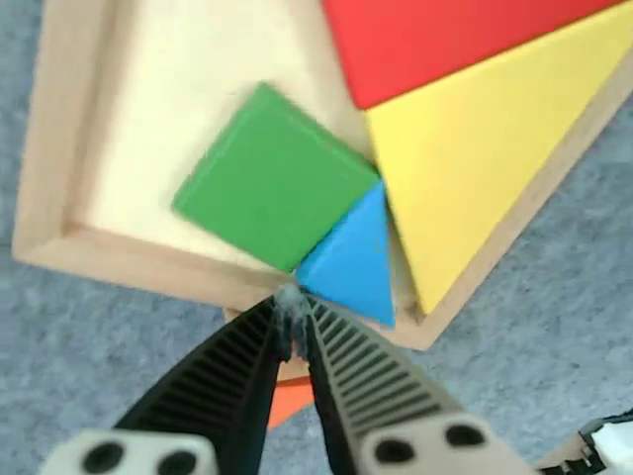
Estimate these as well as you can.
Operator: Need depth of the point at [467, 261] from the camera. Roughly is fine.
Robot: 0.13 m
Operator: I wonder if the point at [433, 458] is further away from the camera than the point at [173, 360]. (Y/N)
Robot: N
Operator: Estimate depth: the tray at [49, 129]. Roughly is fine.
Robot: 0.09 m
